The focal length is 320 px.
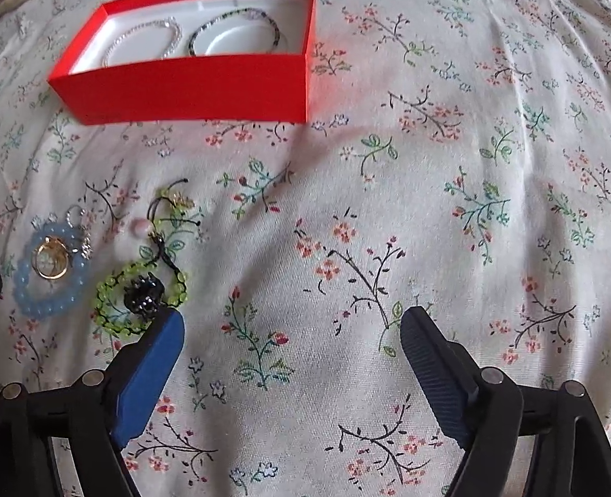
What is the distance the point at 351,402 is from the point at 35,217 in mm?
239

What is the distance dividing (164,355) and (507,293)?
17.1 centimetres

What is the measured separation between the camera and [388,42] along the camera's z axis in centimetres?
20.6

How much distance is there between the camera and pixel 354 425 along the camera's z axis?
13.4cm

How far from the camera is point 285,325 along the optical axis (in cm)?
15.2

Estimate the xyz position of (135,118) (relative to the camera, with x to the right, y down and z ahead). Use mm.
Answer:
(-121, -91, 191)

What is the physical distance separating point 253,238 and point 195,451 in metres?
0.119

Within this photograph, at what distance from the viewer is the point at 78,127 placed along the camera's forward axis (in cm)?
19.6

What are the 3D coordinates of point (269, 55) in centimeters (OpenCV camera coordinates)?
(-1.7, -9.6, 13.8)

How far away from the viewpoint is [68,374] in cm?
14.0

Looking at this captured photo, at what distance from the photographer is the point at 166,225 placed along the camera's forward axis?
170mm

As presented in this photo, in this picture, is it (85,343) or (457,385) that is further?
(85,343)

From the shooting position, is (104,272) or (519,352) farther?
(104,272)

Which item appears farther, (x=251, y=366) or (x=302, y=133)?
(x=302, y=133)

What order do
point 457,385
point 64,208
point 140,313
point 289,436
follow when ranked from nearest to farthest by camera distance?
point 457,385 < point 289,436 < point 140,313 < point 64,208

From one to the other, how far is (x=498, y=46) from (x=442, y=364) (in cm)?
27.8

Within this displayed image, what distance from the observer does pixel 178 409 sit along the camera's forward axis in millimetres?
142

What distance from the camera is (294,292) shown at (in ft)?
0.513

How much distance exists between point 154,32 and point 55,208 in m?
0.149

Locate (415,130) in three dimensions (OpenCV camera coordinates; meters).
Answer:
(0.070, -0.073, 0.184)

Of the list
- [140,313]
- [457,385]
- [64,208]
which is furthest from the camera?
[64,208]

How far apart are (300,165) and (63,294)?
170 millimetres

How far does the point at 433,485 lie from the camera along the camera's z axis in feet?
0.399
